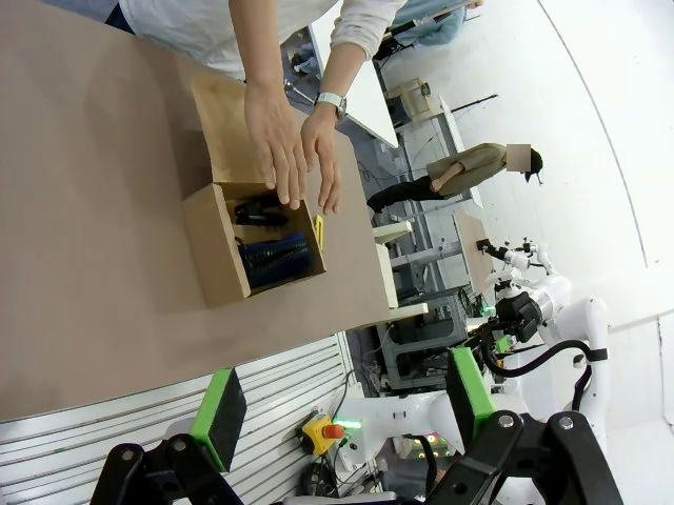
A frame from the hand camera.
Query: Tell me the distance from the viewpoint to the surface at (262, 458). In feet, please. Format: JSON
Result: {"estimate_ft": 2.5}
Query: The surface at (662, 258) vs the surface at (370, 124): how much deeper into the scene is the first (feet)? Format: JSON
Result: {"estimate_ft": 5.3}
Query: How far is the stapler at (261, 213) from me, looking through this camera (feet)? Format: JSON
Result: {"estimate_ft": 2.4}
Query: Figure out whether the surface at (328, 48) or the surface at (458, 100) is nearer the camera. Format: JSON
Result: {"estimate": "surface at (328, 48)"}
